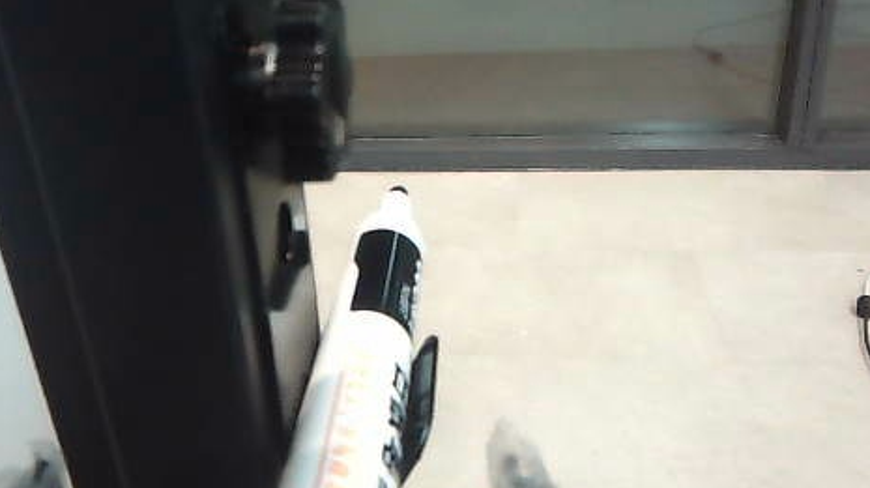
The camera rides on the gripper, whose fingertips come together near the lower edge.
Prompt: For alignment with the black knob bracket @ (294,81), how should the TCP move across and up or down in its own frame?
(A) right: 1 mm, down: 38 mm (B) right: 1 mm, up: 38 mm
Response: (B) right: 1 mm, up: 38 mm

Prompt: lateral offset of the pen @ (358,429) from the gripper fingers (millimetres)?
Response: right: 9 mm

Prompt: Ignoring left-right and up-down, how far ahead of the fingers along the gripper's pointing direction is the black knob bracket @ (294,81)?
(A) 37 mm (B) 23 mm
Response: (B) 23 mm

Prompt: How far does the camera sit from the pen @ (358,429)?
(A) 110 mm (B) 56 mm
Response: (A) 110 mm

